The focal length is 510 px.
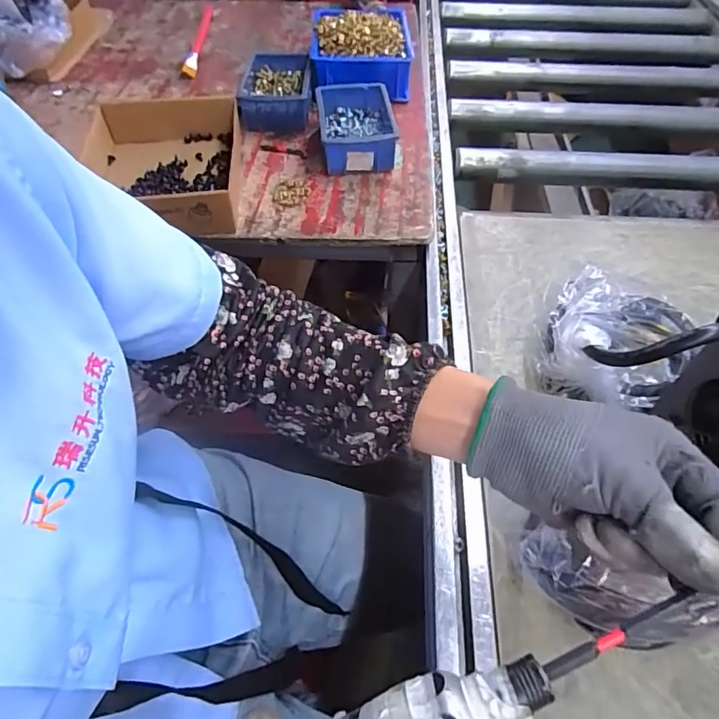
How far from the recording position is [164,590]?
14.73 inches

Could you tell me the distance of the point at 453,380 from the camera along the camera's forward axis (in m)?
0.297

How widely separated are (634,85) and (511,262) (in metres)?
0.630

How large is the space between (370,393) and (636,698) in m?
0.262

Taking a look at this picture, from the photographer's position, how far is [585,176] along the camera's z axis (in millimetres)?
739

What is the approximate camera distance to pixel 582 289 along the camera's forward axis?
45.7 centimetres

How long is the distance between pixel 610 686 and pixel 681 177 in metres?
0.691

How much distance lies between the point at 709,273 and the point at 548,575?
0.431 meters

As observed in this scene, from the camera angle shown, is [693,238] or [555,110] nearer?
[693,238]

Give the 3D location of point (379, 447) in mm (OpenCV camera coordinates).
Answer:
(13, 54, 324)

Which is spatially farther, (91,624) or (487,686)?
(91,624)

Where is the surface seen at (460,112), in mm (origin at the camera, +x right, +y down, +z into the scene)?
(173, -421, 837)

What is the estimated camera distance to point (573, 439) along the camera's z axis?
249mm

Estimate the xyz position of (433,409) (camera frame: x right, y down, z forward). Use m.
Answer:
(0.043, 0.028, 0.299)

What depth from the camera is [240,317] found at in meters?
0.350

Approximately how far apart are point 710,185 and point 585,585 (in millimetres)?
692

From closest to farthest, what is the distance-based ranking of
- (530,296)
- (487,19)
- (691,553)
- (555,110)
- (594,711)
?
1. (691,553)
2. (594,711)
3. (530,296)
4. (555,110)
5. (487,19)

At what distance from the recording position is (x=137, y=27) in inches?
36.06

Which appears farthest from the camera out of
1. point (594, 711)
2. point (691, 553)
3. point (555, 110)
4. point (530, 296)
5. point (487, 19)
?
point (487, 19)

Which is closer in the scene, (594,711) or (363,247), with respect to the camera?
(594,711)

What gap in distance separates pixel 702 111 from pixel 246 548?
947mm

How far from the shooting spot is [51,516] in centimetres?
23.8

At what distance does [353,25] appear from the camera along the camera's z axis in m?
0.724
